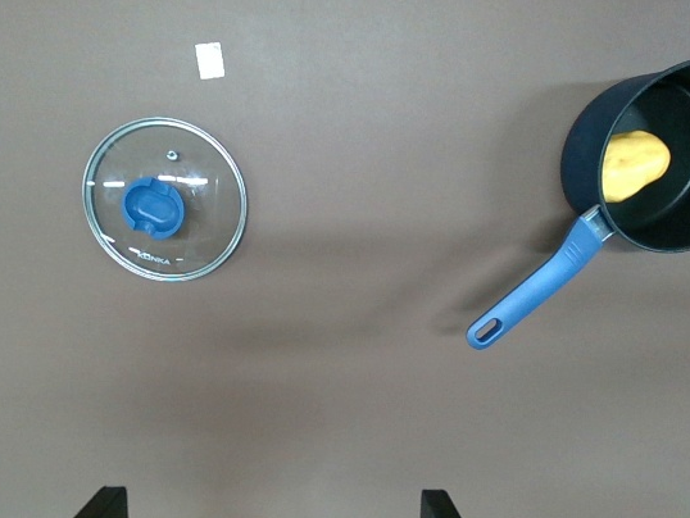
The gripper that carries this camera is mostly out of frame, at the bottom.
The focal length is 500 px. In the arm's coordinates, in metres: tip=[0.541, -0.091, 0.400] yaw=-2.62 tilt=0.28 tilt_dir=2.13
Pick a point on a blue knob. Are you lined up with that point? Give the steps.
Blue knob: pixel (151, 205)
Spot straight below the gripper: (293, 234)
Error right in the picture ~ -0.133 m
Error up in the picture ~ 0.043 m
Picture right, in the arm's axes = (cos(yaw), sin(yaw)) = (cos(-2.62), sin(-2.62)) = (-0.867, -0.498)
Picture up, in the arm's axes = (-sin(yaw), cos(yaw)) = (0.498, -0.867)
Move = error right * picture right + error up * picture up = -0.133 * (-0.867, -0.498) + 0.043 * (0.498, -0.867) = (0.137, 0.029) m
Goal = tip + move = (0.541, -0.091) + (0.137, 0.029) = (0.678, -0.062) m
Distance to move = sqrt(0.137**2 + 0.029**2) = 0.140 m
Lined up (within 0.02 m)? 0.140 >= 0.02, so no
